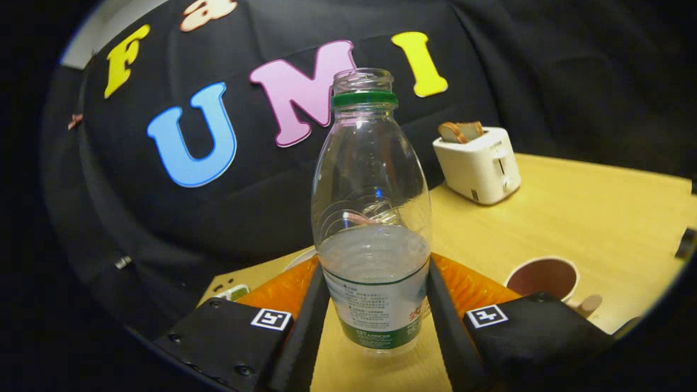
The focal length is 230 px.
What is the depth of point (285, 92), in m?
0.60
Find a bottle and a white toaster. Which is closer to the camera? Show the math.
Bottle: at (369, 194), depth ≈ 9.3 cm
White toaster: at (479, 166), depth ≈ 44.8 cm
Comparison: 9.3 < 44.8
Closer: bottle
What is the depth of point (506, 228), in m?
0.38
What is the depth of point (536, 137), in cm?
84.8
